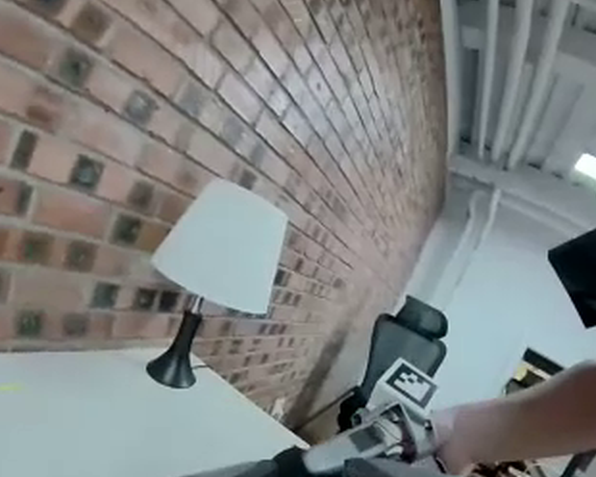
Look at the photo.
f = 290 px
The depth at the surface at <531, 354> is 1.96 m.
Of the surface at <504, 302> and the surface at <523, 100>, the one with the larger depth is the surface at <504, 302>.
The distance from the camera to the surface at <52, 362> is 0.35 m.
